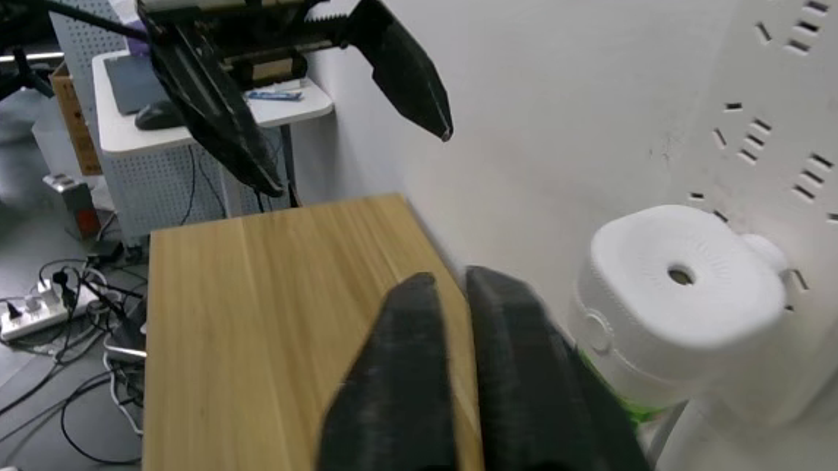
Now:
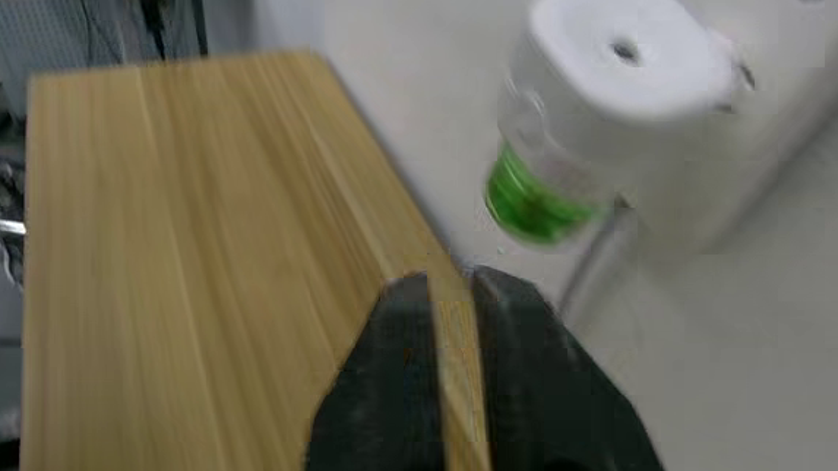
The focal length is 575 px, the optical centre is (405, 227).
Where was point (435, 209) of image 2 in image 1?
hidden
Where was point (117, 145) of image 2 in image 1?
[223, 294]
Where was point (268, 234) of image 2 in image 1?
hidden
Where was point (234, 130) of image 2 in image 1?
[325, 276]
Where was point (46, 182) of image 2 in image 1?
[163, 332]
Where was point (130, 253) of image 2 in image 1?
[235, 401]
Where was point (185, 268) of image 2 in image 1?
[283, 415]
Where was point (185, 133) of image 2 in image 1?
[281, 280]
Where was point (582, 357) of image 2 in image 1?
on the gripper
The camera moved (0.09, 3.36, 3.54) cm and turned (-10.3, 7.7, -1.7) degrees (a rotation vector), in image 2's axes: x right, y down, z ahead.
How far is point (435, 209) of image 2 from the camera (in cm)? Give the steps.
Match in image 1: hidden, so can't triangulate
Depth by eye ≈ 52.2 cm
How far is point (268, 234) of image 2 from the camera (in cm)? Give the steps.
Match in image 1: hidden, so can't triangulate
Depth by eye ≈ 46.0 cm
